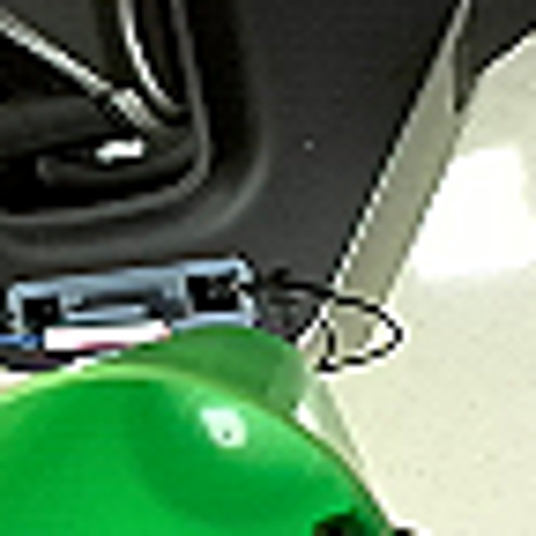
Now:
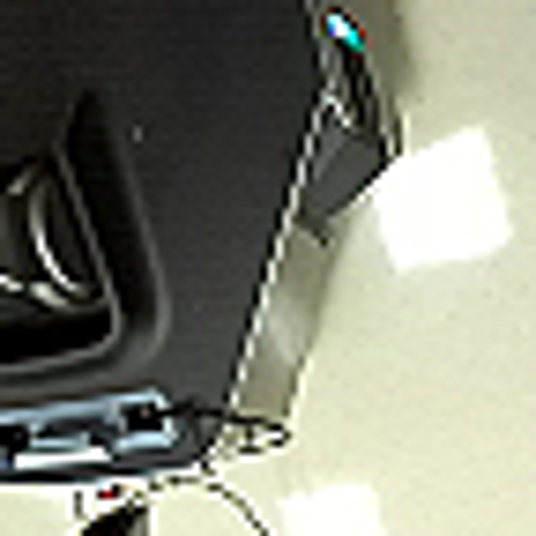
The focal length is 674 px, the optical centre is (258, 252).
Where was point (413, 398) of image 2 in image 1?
[500, 351]
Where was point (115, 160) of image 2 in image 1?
out of view
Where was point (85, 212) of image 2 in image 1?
[182, 8]
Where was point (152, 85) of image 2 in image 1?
out of view
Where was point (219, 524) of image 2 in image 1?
hidden
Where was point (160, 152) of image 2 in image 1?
out of view
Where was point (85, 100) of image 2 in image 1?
out of view
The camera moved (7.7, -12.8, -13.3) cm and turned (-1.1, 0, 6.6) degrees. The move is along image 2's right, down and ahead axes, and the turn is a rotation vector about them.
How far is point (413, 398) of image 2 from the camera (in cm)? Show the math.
Same point in image 1: (500, 351)
Lens distortion: small
Corrected for the turn = (500, 351) rotated by (1.1, 0, -6.6) degrees = (508, 309)
Shift in x = 508 - 413 = 95 px
Pixels from centre = 508 - 258 = 250 px
Depth = (focal length × move right - pixels from centre × move ahead) / shift = (674 × 7.7 - 250 × (-13.3)) / 95 = (5189.8 - (-3325)) / 95 = 8514.8 / 95 = 89.6 cm
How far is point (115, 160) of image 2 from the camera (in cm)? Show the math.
Same point in image 1: out of view, so can't triangulate
Depth by eye ≈ 58.1 cm
